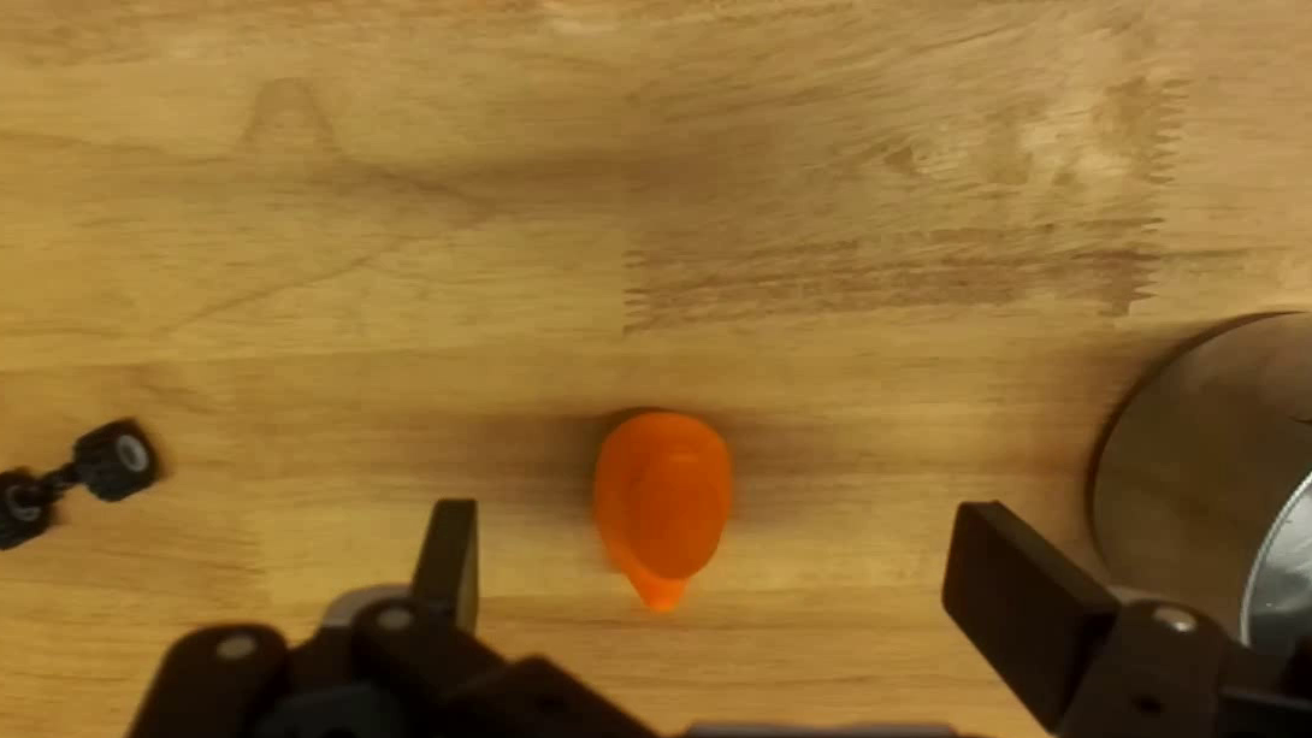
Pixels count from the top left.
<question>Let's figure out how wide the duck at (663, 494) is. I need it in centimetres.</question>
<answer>3.7 cm or so.</answer>
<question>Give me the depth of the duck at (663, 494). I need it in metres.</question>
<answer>Somewhere near 0.225 m.</answer>
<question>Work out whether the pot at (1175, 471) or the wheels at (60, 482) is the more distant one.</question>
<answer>That's the wheels.</answer>
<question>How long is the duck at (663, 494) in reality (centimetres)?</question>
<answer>It comes to about 5.4 cm.</answer>
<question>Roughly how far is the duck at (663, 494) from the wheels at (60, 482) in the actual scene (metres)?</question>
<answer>approx 0.169 m</answer>
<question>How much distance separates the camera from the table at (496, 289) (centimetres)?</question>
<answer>23.7 cm, roughly.</answer>
